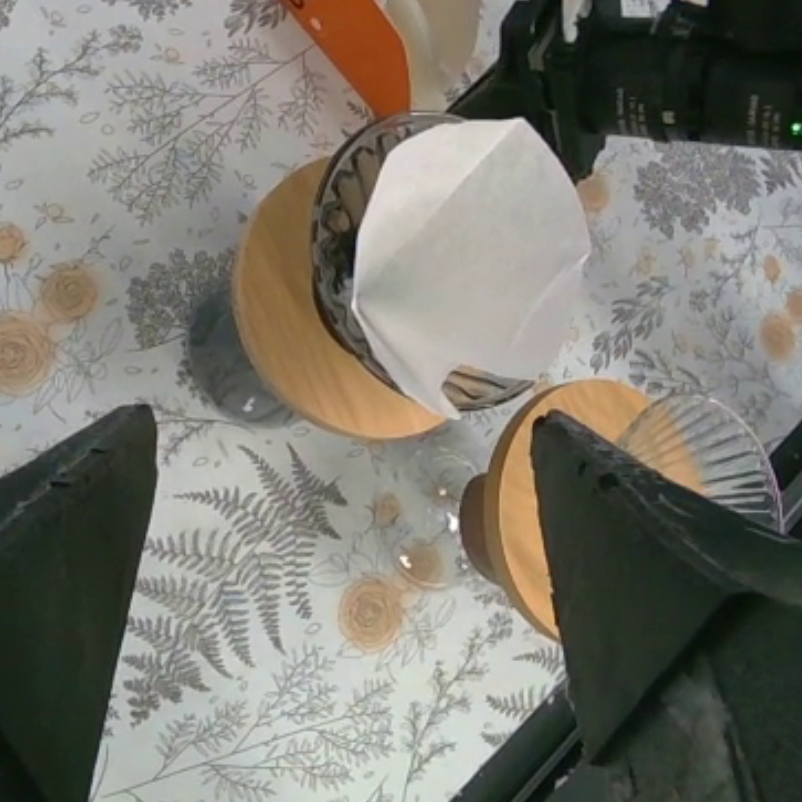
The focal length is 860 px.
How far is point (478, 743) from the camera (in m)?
0.494
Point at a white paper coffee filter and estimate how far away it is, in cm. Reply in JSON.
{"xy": [471, 241], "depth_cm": 28.5}
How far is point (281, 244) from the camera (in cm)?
34.1
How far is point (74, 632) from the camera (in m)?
0.107
